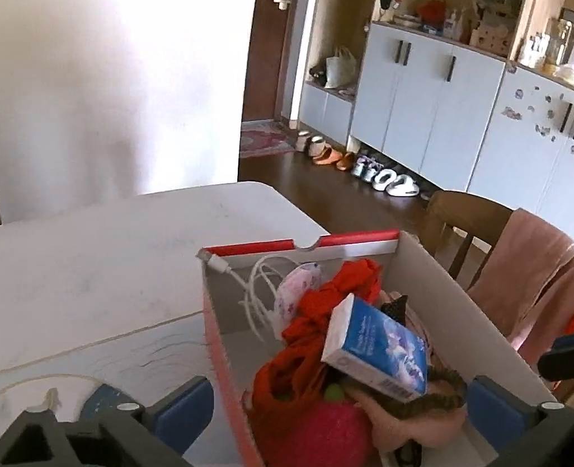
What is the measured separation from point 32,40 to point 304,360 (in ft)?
3.808

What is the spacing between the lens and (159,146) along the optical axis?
130.4 cm

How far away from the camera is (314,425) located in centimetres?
25.7

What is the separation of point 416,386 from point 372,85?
2.459m

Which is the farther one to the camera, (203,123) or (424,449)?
(203,123)

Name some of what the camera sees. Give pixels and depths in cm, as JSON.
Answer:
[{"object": "plain white wall", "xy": [65, 47], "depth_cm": 98.1}, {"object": "brown door", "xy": [284, 18], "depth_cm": 288.7}, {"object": "pink cloth", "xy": [541, 271], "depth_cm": 58.1}]

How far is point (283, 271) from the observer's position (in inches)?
14.73

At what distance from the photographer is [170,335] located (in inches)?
15.96

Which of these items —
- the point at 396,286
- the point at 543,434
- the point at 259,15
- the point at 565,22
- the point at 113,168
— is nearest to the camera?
the point at 543,434

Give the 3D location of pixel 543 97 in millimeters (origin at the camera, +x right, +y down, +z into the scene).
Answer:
(1096, -637, 1523)

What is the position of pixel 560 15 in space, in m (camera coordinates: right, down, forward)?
(1.301, -1.150, 1.557)

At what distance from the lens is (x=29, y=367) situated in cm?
34.5

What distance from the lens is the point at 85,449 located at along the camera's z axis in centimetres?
8.0

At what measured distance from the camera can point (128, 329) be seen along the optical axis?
0.404 meters

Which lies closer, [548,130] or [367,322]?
[367,322]

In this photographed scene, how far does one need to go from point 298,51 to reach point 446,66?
1.307m

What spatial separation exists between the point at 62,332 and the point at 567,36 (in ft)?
7.288

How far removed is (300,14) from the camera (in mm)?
2802
